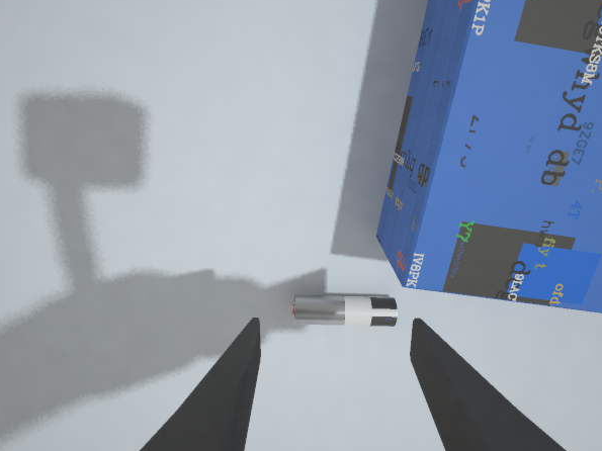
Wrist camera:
* **the point at x=194, y=168 distance from lens:** 8 in
* **the point at x=338, y=94/the point at x=29, y=448 farther from lens:** The point at x=29, y=448
* **point-to-point distance the point at x=194, y=168–the battery at x=344, y=310:** 4 in
* **line length the point at x=263, y=341 to the point at x=62, y=223:** 5 in
* **the battery at x=344, y=310 camera range:** 8 in
* **the point at x=304, y=293 distance from viewpoint:** 8 in
